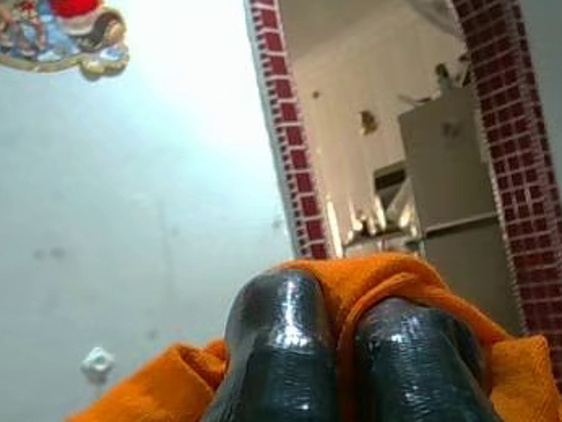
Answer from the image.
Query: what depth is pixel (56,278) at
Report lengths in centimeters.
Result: I'd estimate 106.4 centimeters.
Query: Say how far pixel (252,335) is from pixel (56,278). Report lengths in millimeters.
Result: Roughly 1054 millimeters.
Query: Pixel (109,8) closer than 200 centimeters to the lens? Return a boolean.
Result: True
